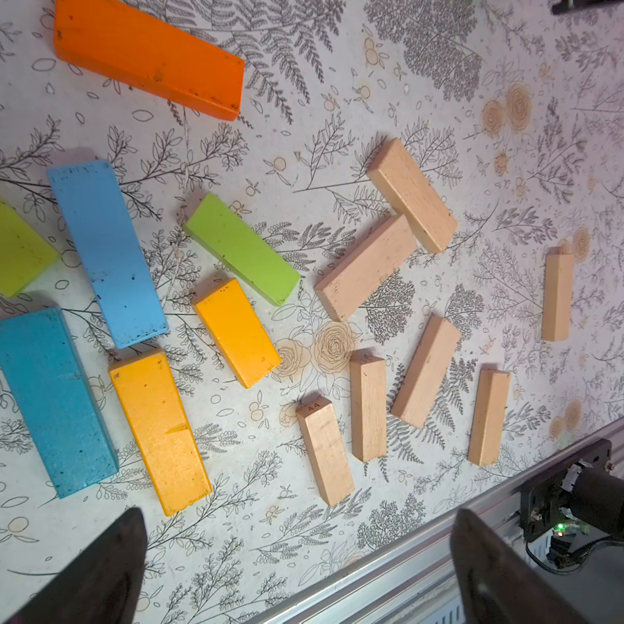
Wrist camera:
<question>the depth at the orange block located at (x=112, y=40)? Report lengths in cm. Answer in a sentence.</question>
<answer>In this image, the depth of the orange block located at (x=112, y=40) is roughly 17.0 centimetres.</answer>
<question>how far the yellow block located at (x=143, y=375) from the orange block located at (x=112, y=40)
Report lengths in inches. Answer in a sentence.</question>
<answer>The orange block located at (x=112, y=40) lies at a distance from the yellow block located at (x=143, y=375) of about 6.2 inches.</answer>
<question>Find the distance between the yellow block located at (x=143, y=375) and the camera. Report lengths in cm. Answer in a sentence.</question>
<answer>From the lens, the yellow block located at (x=143, y=375) is about 19.1 centimetres away.</answer>
